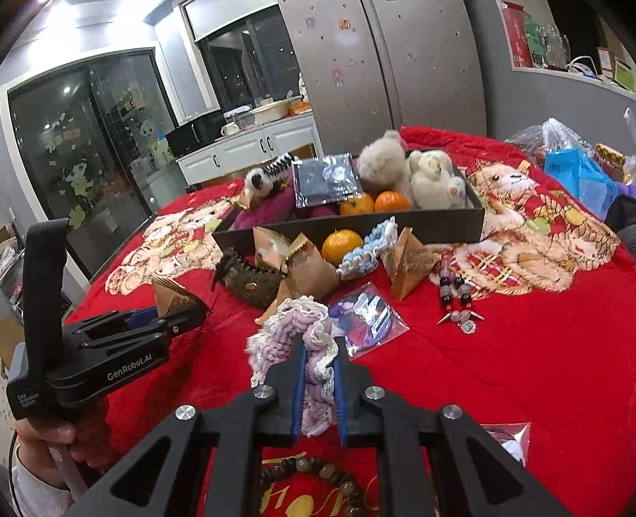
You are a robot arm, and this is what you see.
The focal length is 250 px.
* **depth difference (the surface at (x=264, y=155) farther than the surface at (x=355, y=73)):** 2.6 ft
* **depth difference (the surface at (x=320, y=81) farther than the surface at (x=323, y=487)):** 3.0 ft
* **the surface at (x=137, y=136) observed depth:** 5.0 ft
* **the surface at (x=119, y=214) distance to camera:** 5.2 ft
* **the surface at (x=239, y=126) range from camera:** 6.0 ft
